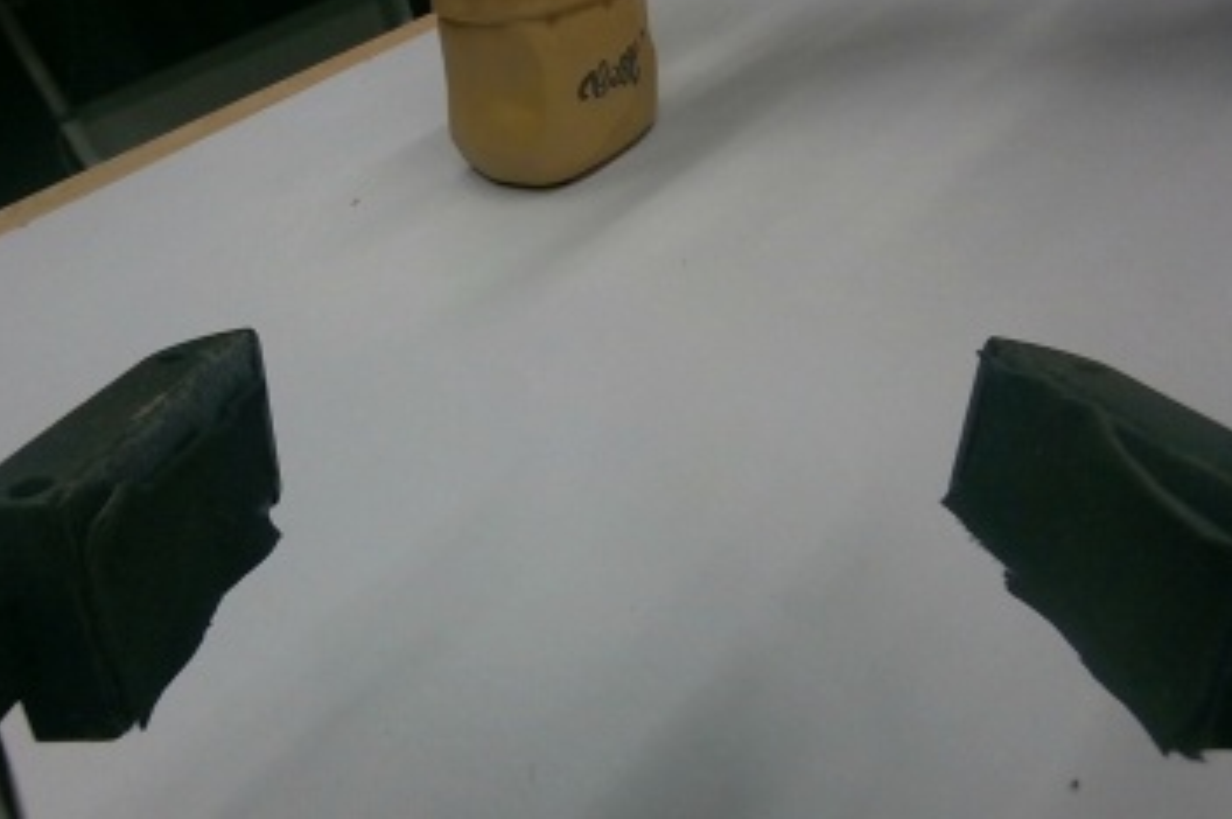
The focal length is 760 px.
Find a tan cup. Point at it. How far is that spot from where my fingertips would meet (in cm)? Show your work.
Where the fingertips would meet: at (628, 412), depth: about 11.2 cm
Tan cup: at (547, 40), depth: about 25.1 cm
Ahead = object depth - fingertip depth = 25.1 - 11.2 = 13.9 cm
Right of the fingertips: about -1.4 cm
Down from the fingertips: about -12.1 cm
Distance = sqrt(ahead^2 + right^2 + down^2) = sqrt(13.9^2 + (-1.4)^2 + (-12.1)^2) = 18.5 cm
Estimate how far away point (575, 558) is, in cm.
16.5
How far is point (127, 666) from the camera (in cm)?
6.9
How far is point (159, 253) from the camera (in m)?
0.308
